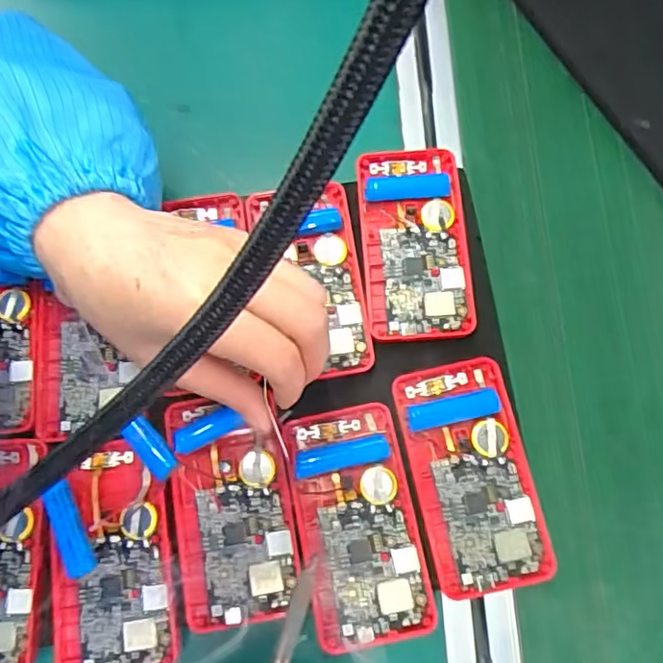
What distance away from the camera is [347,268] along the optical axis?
0.346 meters

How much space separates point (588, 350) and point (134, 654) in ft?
1.026

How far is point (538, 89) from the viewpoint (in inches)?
15.28

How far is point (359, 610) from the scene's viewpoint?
299 mm

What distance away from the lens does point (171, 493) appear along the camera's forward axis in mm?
316

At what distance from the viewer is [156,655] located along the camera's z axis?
0.294m

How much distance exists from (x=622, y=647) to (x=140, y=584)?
0.268m

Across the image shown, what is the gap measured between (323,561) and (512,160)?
0.282 metres

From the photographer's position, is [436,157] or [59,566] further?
[436,157]

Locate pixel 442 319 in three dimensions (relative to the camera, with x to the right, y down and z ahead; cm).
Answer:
(6.6, -0.7, 33.6)

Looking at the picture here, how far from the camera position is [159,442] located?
30.7 centimetres

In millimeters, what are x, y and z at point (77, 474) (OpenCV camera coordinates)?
(-143, 80, 320)

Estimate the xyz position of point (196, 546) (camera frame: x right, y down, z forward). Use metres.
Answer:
(-0.074, 0.118, 0.312)

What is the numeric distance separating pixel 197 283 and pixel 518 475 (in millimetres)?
206

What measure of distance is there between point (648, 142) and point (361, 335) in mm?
235

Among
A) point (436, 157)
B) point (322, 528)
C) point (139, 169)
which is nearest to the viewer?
point (139, 169)

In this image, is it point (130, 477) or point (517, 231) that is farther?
point (517, 231)

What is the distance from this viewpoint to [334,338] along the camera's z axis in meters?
0.335

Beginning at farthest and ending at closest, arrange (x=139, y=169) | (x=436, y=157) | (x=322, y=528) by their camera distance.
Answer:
(x=436, y=157)
(x=322, y=528)
(x=139, y=169)

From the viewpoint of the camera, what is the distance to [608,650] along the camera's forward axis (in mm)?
319

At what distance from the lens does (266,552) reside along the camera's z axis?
0.307 m

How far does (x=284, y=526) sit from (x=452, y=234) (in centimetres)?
19.7
